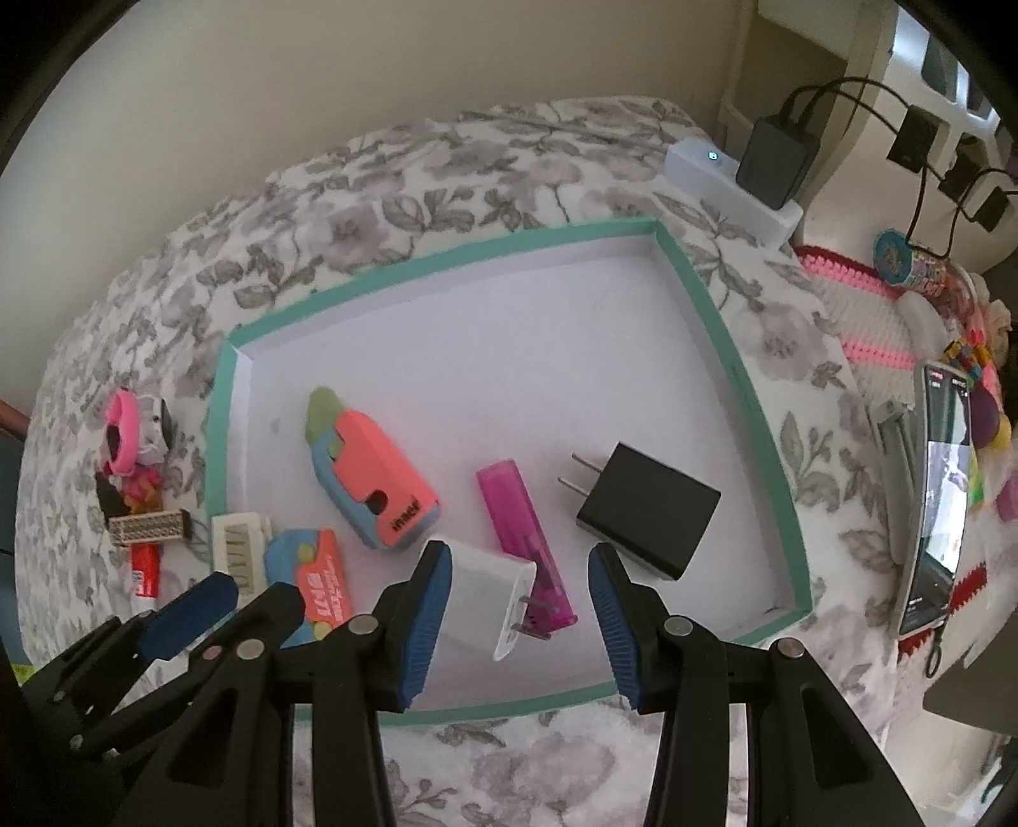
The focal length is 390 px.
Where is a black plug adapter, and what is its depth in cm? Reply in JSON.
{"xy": [644, 506], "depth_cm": 15.3}
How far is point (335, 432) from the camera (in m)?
0.18
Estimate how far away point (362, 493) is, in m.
0.17
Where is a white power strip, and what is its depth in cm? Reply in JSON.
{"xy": [698, 168], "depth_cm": 22.1}
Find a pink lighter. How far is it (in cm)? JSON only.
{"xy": [510, 509], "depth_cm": 17.5}
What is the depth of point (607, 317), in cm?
21.0
